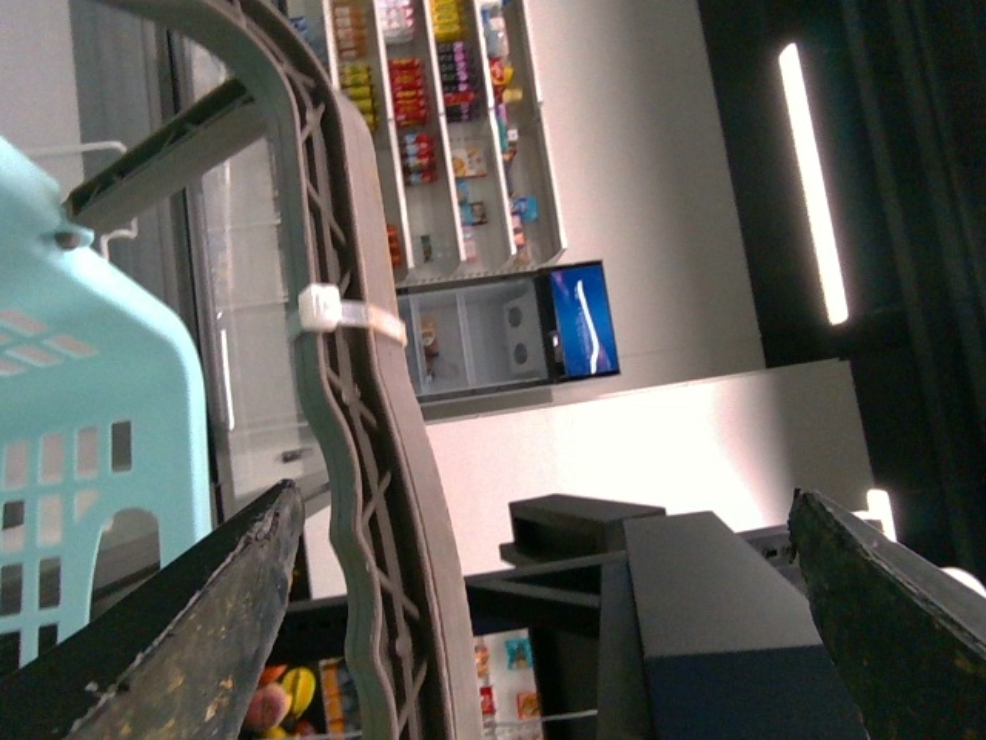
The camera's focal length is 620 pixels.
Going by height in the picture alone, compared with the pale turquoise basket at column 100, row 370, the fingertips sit lower.
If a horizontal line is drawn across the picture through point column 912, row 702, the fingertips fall above it.
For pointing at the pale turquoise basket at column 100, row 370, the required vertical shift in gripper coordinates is down.
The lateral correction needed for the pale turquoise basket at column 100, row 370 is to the left.
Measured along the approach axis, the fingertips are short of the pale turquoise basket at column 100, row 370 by 168 millimetres.
